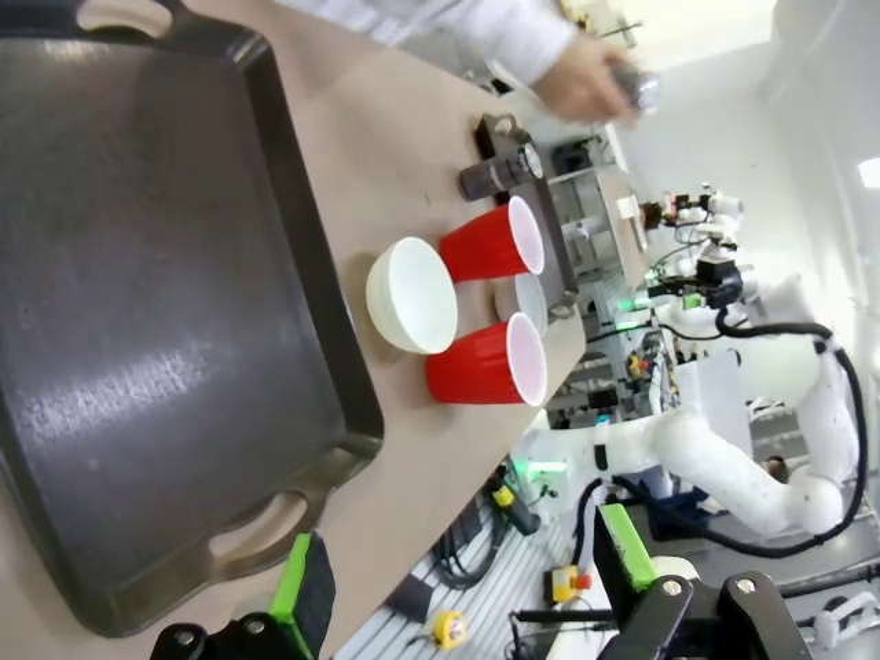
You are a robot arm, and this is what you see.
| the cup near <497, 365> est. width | 7.7 cm |
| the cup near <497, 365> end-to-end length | 13.1 cm |
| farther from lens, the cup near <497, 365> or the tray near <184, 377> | the cup |
